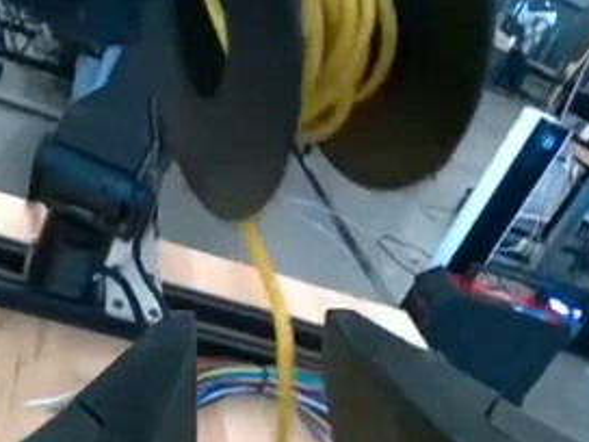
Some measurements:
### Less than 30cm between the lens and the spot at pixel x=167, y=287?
No

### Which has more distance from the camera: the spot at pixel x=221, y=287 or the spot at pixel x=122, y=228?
The spot at pixel x=221, y=287 sits farther back.

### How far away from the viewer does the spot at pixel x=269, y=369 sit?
55.9cm or so.

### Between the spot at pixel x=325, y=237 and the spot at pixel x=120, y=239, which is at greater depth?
That would be the spot at pixel x=325, y=237.

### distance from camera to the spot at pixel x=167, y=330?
Maybe 9.4cm.

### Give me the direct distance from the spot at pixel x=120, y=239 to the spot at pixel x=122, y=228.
About 1.4cm.

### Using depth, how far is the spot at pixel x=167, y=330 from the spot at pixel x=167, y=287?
Around 51.4cm, point to point.

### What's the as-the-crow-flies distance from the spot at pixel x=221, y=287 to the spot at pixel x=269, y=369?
That's roughly 12.4cm.

